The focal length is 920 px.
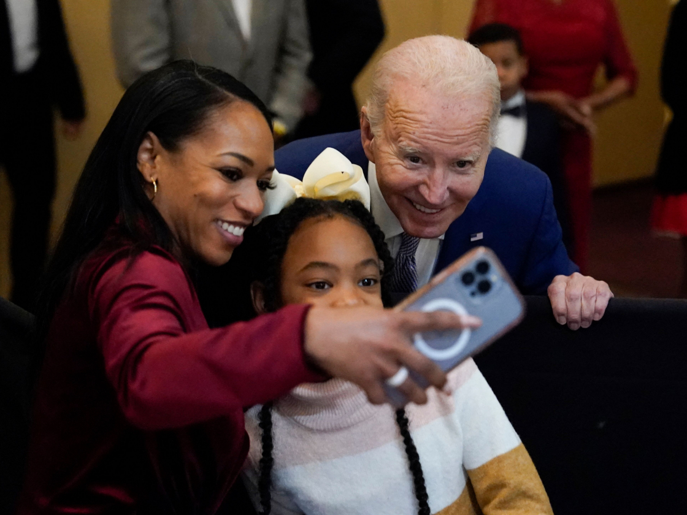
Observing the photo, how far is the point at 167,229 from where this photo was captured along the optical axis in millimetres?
1310

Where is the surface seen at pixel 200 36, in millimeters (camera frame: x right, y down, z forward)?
(-447, -690, 2858)

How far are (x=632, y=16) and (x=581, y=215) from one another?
334cm

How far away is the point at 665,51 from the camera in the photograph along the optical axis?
322 cm

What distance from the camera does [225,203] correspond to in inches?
52.5

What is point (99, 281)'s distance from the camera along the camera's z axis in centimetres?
114

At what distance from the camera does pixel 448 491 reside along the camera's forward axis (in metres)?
1.52

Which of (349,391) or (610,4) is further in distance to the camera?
(610,4)

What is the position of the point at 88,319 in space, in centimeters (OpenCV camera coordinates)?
(-34, 8, 120)

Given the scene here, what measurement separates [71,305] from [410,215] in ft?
2.72

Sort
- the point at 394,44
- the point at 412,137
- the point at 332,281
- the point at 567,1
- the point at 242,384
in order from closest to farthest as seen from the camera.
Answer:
the point at 242,384
the point at 332,281
the point at 412,137
the point at 567,1
the point at 394,44

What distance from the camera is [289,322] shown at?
0.91 metres

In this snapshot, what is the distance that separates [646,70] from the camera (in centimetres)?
645

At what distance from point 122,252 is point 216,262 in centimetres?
25

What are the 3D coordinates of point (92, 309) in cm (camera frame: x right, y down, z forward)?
(-31, 6, 113)

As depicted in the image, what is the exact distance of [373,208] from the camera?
2.00 metres

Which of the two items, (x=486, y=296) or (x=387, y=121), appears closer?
(x=486, y=296)

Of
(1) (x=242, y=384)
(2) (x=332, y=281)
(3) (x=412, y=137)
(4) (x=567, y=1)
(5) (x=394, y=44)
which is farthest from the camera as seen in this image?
(5) (x=394, y=44)

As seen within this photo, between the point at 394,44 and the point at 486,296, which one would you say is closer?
the point at 486,296

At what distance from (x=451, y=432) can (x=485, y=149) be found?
1.98ft

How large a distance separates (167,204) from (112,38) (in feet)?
6.03

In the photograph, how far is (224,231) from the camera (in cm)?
137

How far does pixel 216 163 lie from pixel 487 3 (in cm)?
213
